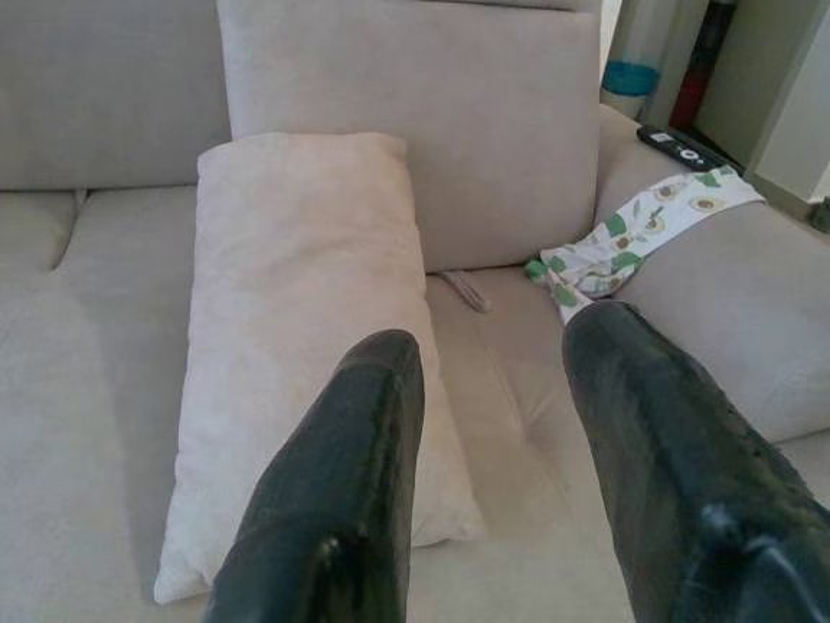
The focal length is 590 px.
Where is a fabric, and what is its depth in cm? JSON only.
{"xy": [503, 139], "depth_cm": 90.3}
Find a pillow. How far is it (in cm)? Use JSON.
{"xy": [309, 254], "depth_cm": 64.2}
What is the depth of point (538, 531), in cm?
58.6
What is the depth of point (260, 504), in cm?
6.2
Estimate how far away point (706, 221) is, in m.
0.874
